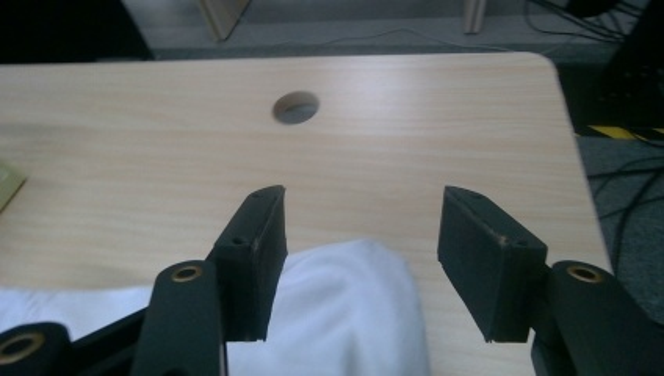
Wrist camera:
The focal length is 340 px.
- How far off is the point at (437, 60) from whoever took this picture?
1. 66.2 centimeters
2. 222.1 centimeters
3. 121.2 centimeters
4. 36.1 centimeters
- 4.
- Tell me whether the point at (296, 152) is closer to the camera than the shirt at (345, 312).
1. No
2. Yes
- 1.
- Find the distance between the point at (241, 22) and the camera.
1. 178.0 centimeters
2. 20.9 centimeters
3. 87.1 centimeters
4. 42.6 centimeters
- 1.
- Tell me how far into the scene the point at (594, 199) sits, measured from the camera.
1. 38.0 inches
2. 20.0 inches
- 1.
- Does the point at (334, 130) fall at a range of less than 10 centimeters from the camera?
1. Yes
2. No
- 2.
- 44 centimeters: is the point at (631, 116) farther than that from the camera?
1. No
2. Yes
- 2.
